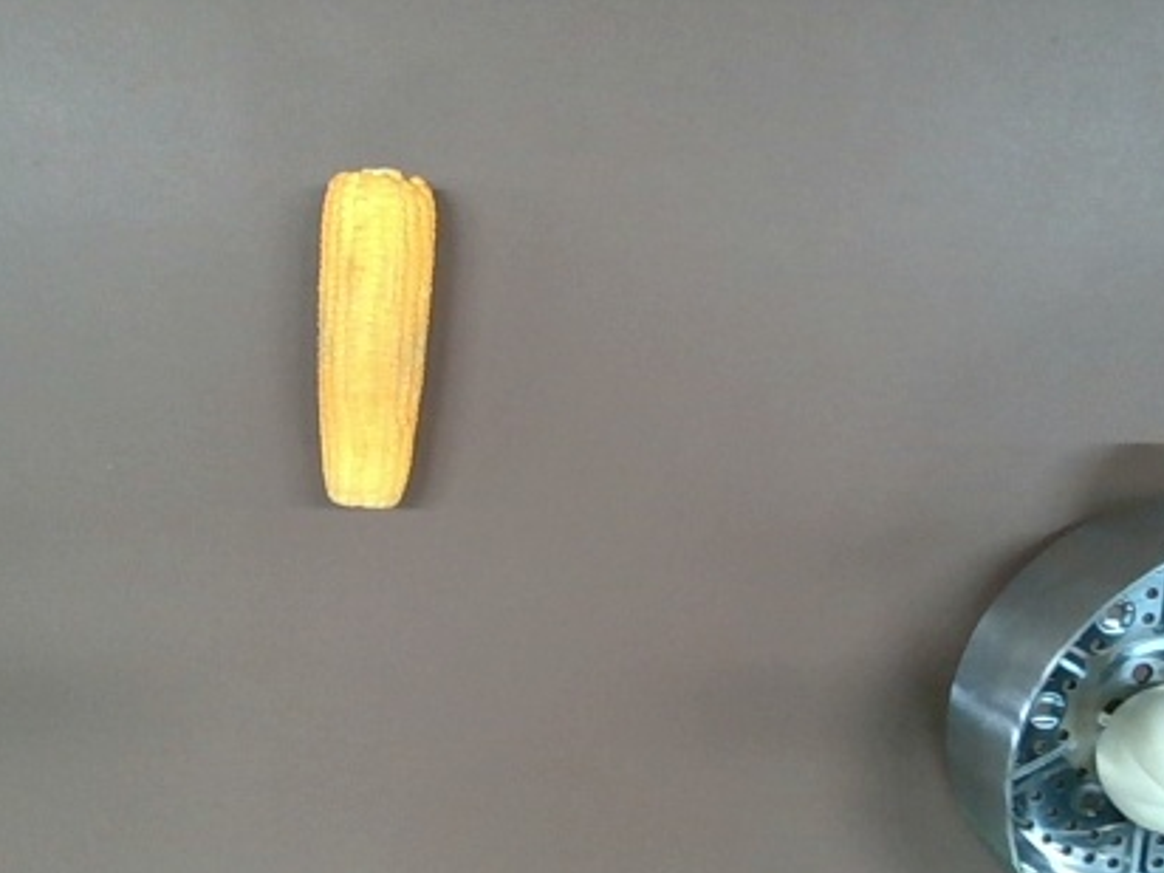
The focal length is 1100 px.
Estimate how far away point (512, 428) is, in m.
0.547
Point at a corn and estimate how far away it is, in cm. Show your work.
Pixel: (377, 233)
Endpoints: (370, 507), (378, 171)
Size in pixels = sqrt((378 - 370)^2 + (507 - 171)^2) = 336 px
Physical size ≈ 15.3 cm
Distance = focal length * physical size / size in pixels = 1100 * 15.3 / 336 = 50.1 cm
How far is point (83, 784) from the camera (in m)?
0.588
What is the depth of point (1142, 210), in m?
0.526
